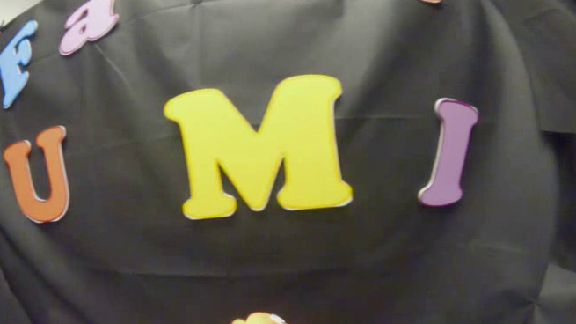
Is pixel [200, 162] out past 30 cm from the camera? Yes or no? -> yes
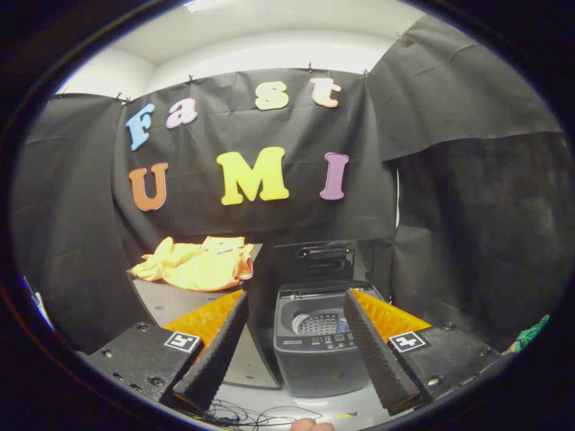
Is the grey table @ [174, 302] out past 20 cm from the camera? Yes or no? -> yes
